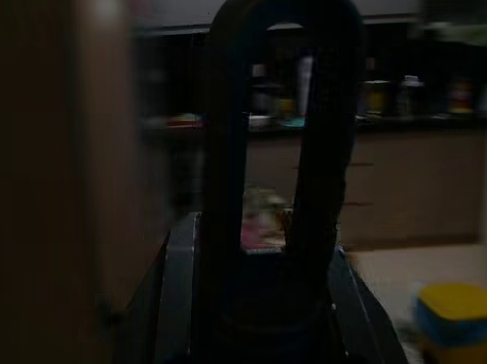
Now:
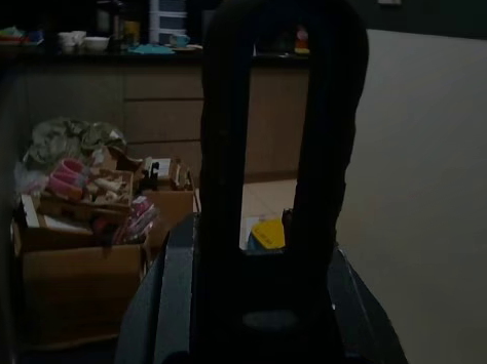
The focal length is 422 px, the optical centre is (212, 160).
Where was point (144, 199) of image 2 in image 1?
hidden
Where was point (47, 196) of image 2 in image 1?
hidden
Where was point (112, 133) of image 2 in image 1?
[271, 199]
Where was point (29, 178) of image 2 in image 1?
hidden
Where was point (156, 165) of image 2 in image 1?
hidden
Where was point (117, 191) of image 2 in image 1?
hidden
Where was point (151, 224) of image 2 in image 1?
hidden
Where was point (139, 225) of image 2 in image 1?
hidden
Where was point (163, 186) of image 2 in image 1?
hidden
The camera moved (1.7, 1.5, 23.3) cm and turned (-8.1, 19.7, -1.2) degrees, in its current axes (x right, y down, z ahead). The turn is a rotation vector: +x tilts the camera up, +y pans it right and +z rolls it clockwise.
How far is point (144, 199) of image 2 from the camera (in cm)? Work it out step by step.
Match in image 1: hidden, so can't triangulate
Depth ≈ 140.0 cm
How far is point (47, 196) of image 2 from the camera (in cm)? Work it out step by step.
Match in image 1: hidden, so can't triangulate
Depth ≈ 126.1 cm
